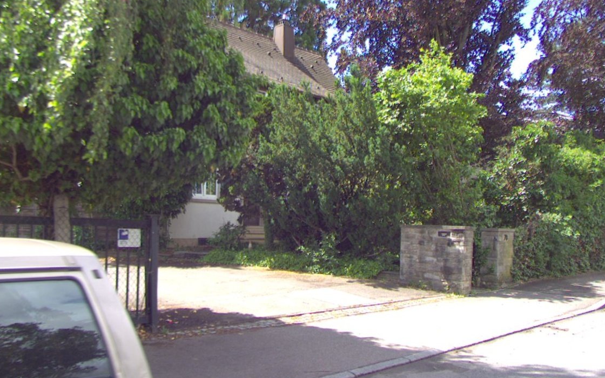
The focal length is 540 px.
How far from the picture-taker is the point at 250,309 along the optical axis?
8.23 m

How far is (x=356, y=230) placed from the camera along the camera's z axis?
1375 centimetres

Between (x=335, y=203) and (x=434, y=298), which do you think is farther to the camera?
(x=335, y=203)

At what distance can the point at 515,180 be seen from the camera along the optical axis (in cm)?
1622

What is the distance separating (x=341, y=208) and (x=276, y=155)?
2.05m

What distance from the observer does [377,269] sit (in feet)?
41.5

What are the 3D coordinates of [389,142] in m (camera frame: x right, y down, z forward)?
(1.97, -1.00, 12.62)

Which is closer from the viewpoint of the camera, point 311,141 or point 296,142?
point 311,141

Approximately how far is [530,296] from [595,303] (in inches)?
42.2

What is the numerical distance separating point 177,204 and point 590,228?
11.8 m

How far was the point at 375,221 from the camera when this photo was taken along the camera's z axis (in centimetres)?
1294

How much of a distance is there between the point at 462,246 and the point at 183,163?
24.8 feet

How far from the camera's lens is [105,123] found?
520 centimetres

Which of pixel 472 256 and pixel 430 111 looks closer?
pixel 430 111

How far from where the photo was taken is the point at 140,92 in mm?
5110

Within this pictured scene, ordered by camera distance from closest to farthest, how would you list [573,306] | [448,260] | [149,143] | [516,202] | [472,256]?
[149,143] → [573,306] → [448,260] → [472,256] → [516,202]

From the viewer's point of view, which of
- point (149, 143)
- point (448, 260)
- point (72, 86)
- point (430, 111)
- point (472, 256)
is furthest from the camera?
point (472, 256)

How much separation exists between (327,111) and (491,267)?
17.1 feet

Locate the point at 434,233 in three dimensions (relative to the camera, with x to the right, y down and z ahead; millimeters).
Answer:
(2814, 928, 11898)

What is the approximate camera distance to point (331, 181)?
12.6 m

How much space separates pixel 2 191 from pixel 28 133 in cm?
175

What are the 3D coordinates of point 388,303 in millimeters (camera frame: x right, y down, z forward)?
(1502, 1964, 9587)

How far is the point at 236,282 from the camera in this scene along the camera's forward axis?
10712 millimetres
